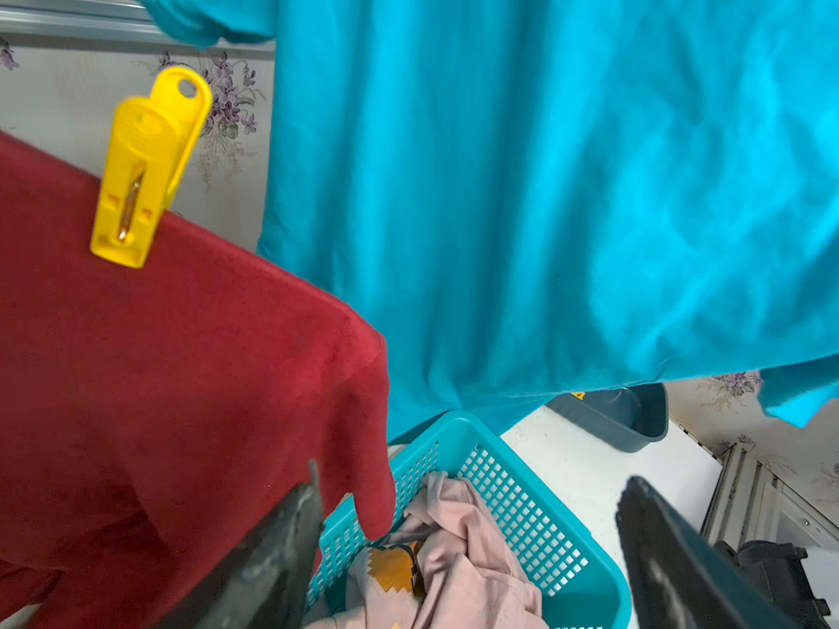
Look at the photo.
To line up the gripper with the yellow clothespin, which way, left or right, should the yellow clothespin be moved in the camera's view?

Right

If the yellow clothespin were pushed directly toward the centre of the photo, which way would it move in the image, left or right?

Right

